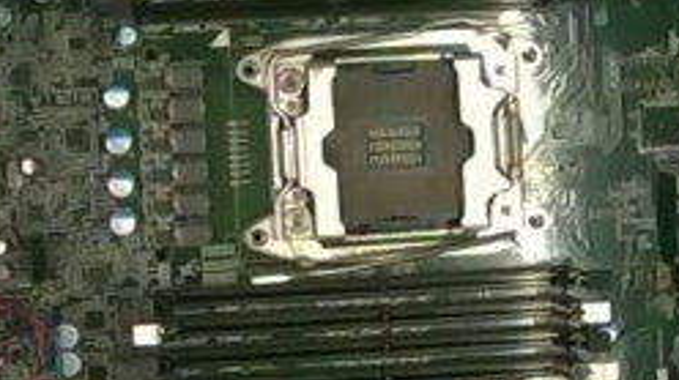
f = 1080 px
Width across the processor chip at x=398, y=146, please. About 5 cm
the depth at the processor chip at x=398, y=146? About 36 cm
